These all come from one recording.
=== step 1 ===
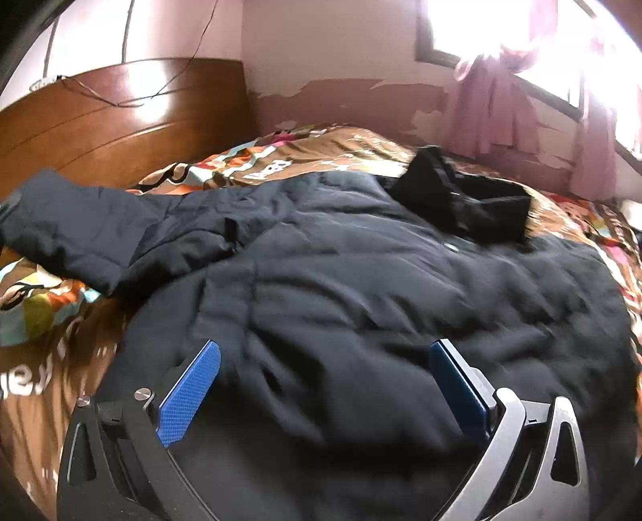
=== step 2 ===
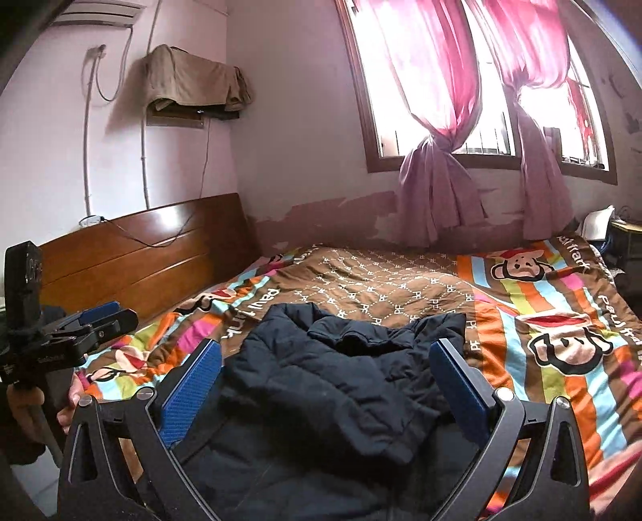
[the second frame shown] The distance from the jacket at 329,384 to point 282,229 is 134.1 cm.
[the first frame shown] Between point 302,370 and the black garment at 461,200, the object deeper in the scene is the black garment at 461,200.
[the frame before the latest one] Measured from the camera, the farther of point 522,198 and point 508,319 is point 522,198.
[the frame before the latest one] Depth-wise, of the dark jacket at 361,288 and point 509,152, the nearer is the dark jacket at 361,288.
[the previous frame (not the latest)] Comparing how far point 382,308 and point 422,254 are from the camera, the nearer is point 382,308.
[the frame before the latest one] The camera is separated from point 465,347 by 15.4 cm.
